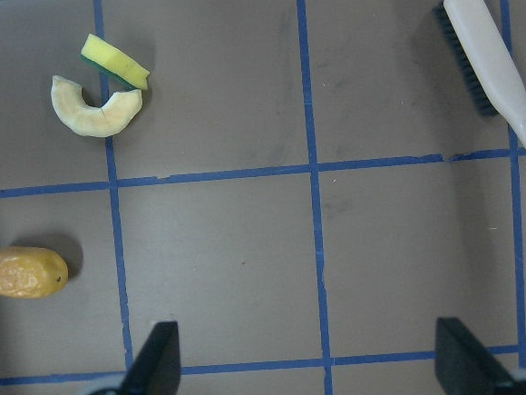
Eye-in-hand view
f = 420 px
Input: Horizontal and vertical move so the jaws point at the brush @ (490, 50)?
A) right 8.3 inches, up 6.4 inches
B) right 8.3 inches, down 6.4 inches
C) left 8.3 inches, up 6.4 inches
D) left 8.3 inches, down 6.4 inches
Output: A
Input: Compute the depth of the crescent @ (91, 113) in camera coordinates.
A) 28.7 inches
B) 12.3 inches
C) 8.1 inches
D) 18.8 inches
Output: D
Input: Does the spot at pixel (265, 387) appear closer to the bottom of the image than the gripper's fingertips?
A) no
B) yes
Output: B
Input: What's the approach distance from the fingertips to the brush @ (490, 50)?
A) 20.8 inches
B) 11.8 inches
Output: B
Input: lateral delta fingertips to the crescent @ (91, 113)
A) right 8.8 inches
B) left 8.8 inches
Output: B
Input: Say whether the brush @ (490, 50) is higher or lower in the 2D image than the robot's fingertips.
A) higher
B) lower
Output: A
